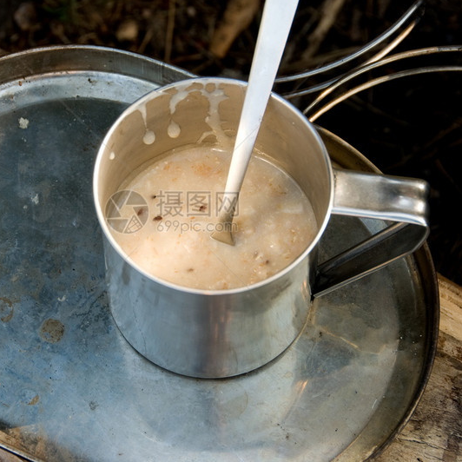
How far is it from the mug rim near 186,287 over to the mug handle near 379,207, in millimetres? Leave out the unit.
74
Looking at this photo, would you say the porridge in mug near 196,219 is nearer to the camera than the mug handle near 379,207?
no
Is the metal mug near 265,301 nearer to the point the photo was taken from than the surface at 72,95?
yes
please estimate depth for the mug rim
[millimetres] Leave out the unit.
344
How far does the camera sit from the surface at 195,193, in millimetres? Leave out the unit.
422
If I'm looking through this camera, how far away is the surface at 190,203, in millimetres? Leave out the unit.
416
From where this photo was taken, how far away is the surface at 450,329, in millimetres? Leave out the unit.
447
